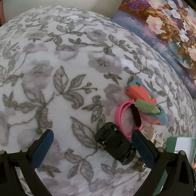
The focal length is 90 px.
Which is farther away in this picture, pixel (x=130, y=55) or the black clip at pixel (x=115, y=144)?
Pixel (x=130, y=55)
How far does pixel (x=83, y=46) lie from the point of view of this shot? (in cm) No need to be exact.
18cm
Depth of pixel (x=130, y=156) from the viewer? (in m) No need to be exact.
0.10m
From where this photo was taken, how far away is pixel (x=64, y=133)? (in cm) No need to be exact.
12cm
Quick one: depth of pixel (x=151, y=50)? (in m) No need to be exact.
0.28m
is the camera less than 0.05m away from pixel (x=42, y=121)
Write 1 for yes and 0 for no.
0
